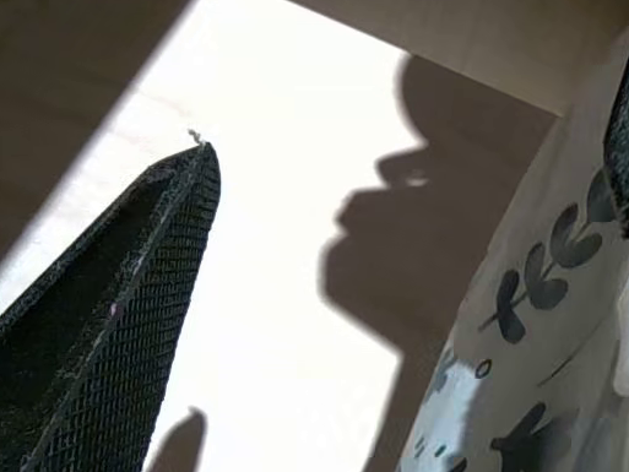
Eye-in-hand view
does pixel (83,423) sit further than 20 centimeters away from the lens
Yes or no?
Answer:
no
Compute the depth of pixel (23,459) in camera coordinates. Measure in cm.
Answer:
approx. 7.6 centimeters
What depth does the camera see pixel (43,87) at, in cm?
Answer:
approx. 31.0 centimeters
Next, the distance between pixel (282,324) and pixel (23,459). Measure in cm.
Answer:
approx. 20.6 centimeters
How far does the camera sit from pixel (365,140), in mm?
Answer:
approx. 321 millimeters
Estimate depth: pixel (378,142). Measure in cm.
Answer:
approx. 32.1 centimeters
